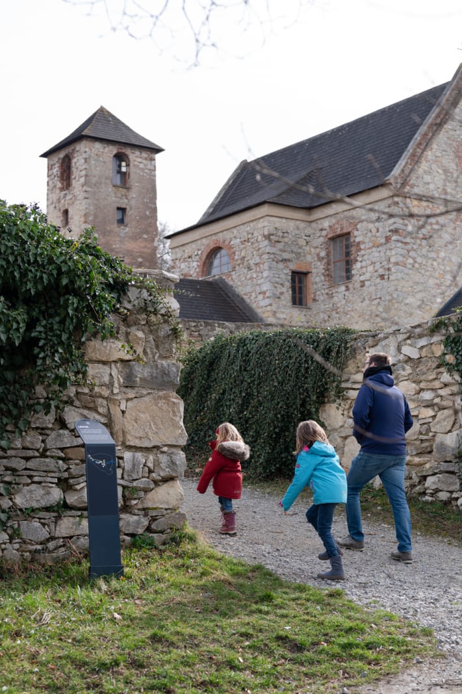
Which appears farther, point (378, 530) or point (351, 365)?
point (351, 365)

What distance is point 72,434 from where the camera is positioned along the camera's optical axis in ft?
22.6

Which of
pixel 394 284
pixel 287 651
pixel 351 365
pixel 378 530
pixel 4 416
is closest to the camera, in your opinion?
pixel 287 651

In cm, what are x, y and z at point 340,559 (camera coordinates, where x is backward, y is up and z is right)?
(-683, -176, 91)

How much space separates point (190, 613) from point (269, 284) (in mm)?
17398

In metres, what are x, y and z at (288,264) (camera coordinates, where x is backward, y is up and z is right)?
(-23.24, 2.31, 1.62)

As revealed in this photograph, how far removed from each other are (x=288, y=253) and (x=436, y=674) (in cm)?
1874

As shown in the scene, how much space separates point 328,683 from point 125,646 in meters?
1.27

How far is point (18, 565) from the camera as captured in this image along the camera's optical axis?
21.1 ft

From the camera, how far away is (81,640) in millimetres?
5234

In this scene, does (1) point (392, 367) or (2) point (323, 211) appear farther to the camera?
(2) point (323, 211)

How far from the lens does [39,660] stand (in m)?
4.93

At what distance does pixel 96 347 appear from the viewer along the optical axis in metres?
7.21

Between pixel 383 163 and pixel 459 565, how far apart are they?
53.5 ft

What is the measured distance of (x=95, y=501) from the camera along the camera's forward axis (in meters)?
6.43

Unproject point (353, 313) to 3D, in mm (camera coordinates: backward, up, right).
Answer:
(-22127, 895, 3268)

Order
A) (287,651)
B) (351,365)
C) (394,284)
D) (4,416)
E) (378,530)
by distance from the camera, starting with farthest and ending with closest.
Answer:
1. (394,284)
2. (351,365)
3. (378,530)
4. (4,416)
5. (287,651)

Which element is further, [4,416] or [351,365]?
[351,365]

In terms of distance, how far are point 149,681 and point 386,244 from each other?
17.4m

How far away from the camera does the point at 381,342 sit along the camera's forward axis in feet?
35.8

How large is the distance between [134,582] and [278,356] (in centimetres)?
642

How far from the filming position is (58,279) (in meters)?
6.77

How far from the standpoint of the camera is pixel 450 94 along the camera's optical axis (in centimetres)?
2100
